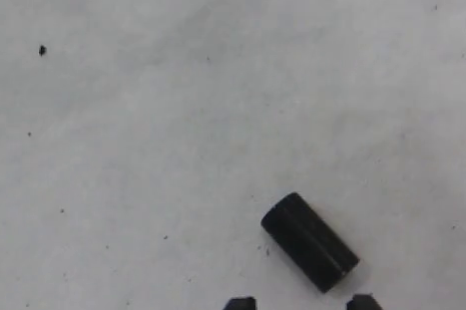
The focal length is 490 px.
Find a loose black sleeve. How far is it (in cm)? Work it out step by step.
Position in the image: (310, 242)
Edge pixels: (276, 204), (342, 278)
Span in pixels = √((342 − 276)² + (278 − 204)²) = 99 px
Actual span ≈ 3.3 cm
Depth = focal length × actual span / span in pixels = 490 × 3.3 / 99 = 16.3 cm
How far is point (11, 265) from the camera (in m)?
0.178
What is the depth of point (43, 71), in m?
0.195
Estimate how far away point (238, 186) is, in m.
0.184
